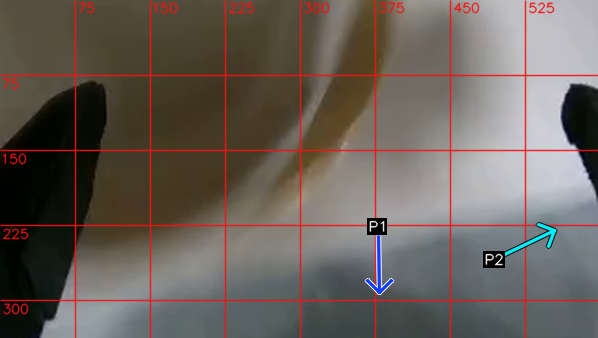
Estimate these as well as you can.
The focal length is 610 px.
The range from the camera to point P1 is 25 inches.
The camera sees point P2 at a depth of 22 inches.
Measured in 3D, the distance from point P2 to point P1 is 7 inches.
